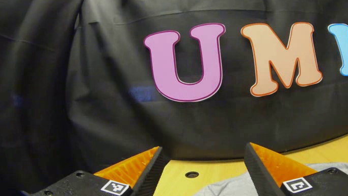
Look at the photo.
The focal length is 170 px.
Question: If I'm looking through this camera, how far away is the spot at pixel (330, 75)?
Answer: about 43.6 centimetres

Question: How much larger is the depth of the spot at pixel (139, 44) than that of the spot at pixel (277, 69)?
Answer: about 9.8 centimetres

Question: Depth reading at the spot at pixel (154, 16)?
Answer: about 57.7 centimetres

Question: How far away from the viewer does the spot at pixel (113, 23) sit?
Answer: about 60.5 centimetres

Question: Which is at a greater distance from the camera, the spot at pixel (82, 25) or the spot at pixel (254, 165)?
Answer: the spot at pixel (82, 25)

Question: Now find how far the spot at pixel (113, 23) is from the spot at pixel (330, 75).
Answer: about 96.2 centimetres

Question: What distance is there between the spot at pixel (139, 44) and the spot at pixel (154, 16)?
Answer: about 14.3 centimetres

